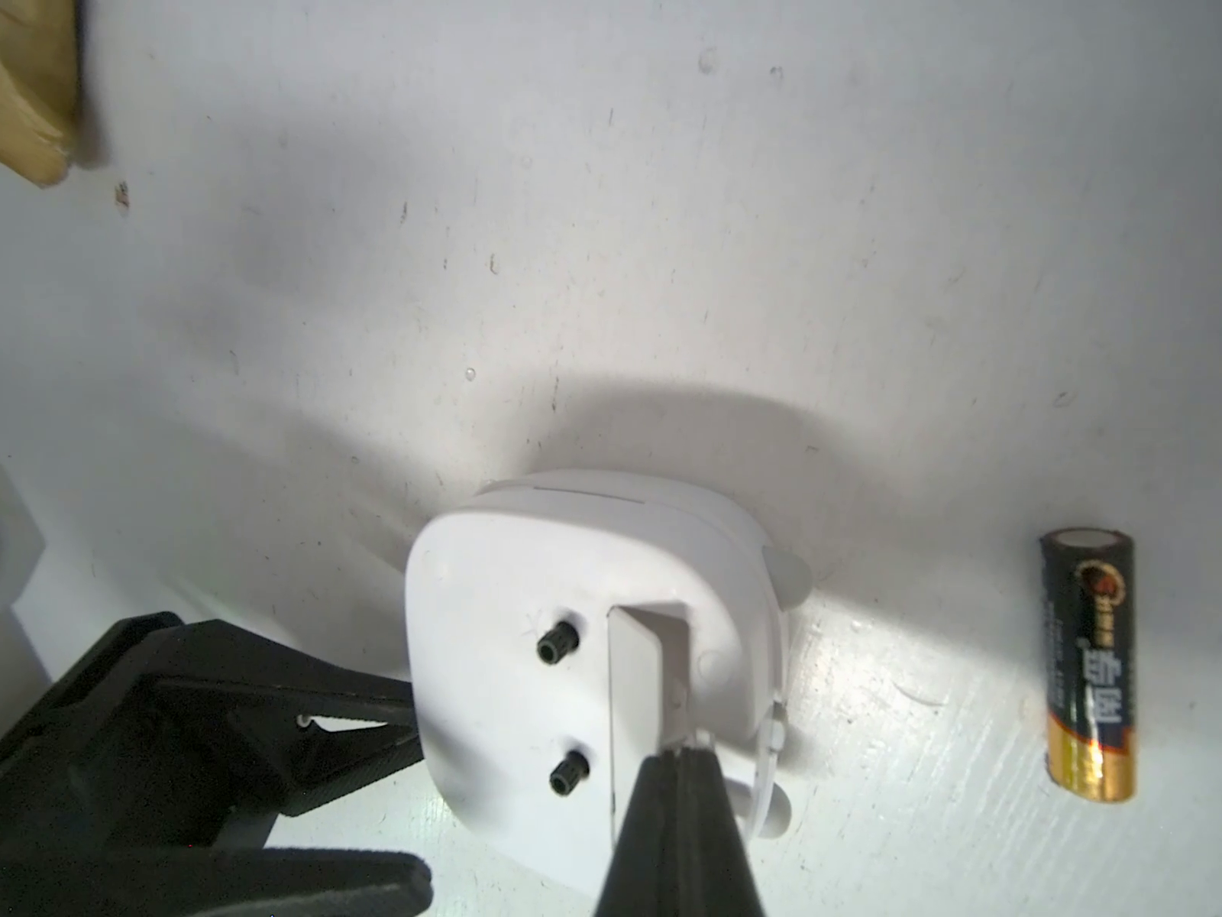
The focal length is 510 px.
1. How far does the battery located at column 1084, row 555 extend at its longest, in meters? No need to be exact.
0.05 meters.
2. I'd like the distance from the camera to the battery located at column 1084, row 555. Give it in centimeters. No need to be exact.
10 centimeters.
